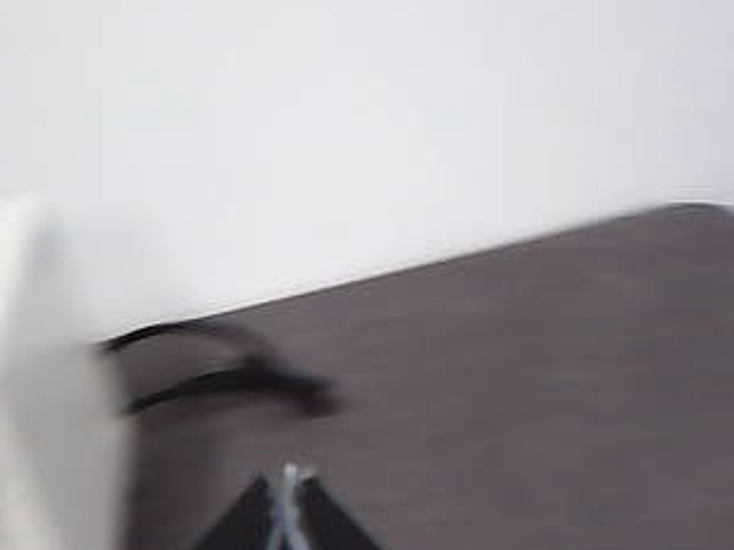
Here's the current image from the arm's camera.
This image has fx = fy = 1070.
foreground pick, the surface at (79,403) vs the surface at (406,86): The surface at (79,403)
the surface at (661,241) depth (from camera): 88.1 cm
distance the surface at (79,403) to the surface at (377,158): 35.7 cm
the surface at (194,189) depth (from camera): 84.4 cm
